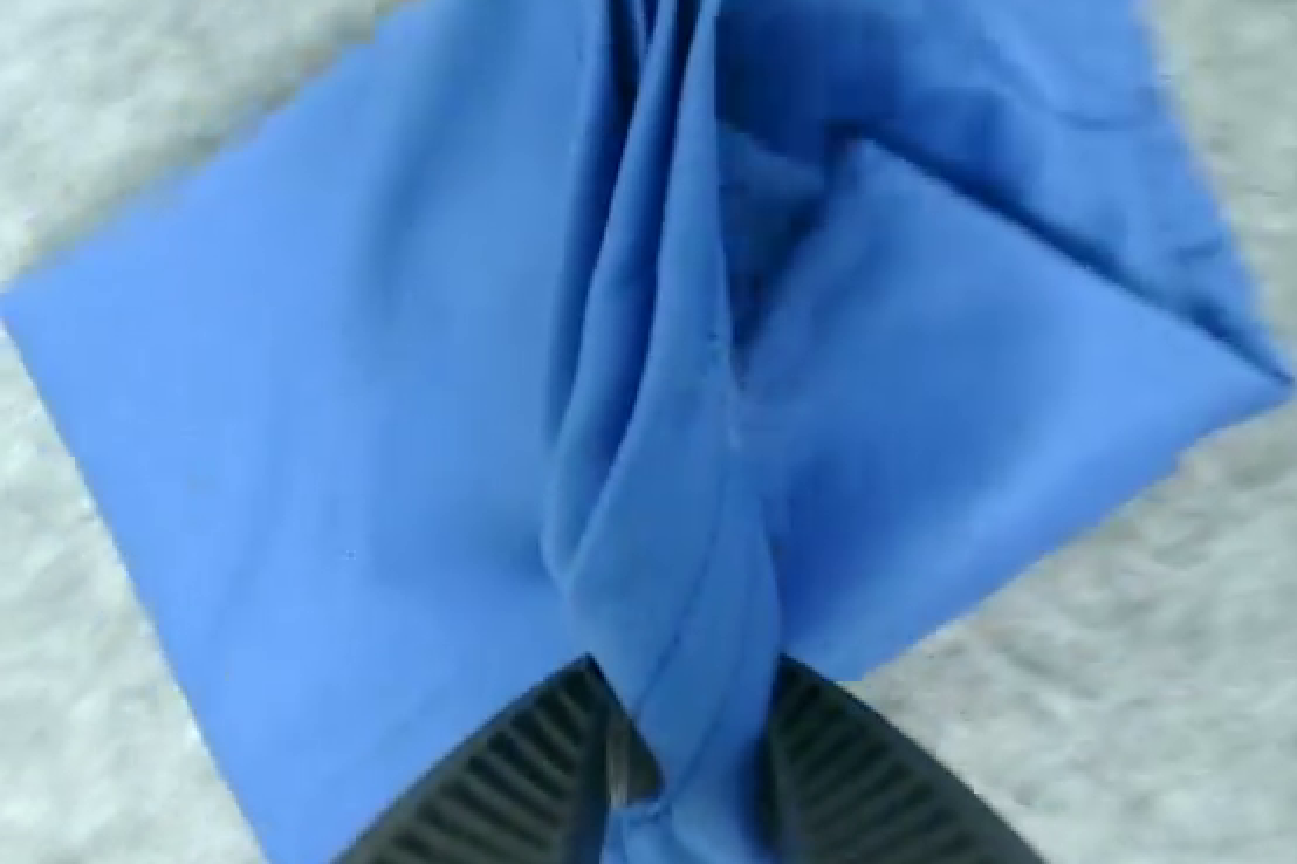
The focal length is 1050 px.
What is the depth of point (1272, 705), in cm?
19.9
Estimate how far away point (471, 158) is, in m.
0.168
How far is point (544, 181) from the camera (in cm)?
16.5
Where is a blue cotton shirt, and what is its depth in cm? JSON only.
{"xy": [961, 401], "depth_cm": 16.6}
